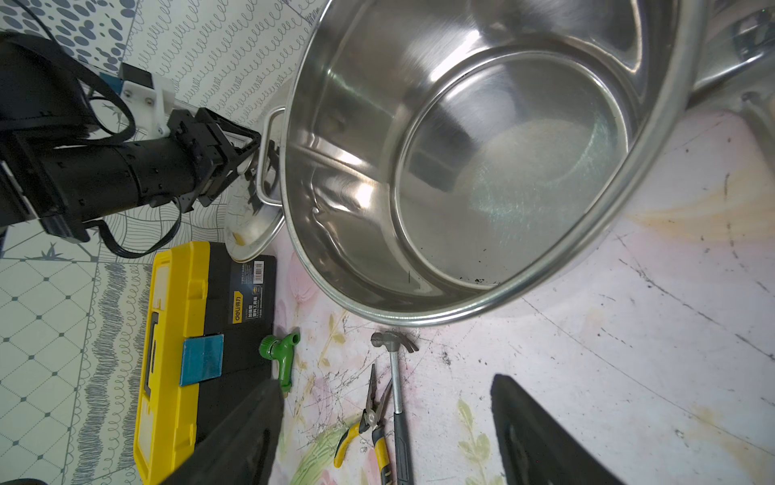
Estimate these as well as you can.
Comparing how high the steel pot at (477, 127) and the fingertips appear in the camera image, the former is higher.
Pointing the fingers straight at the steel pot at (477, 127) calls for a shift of 10.5 cm to the right and 5.4 cm up.
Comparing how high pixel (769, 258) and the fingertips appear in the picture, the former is higher.
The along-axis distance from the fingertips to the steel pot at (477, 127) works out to 26.7 cm.
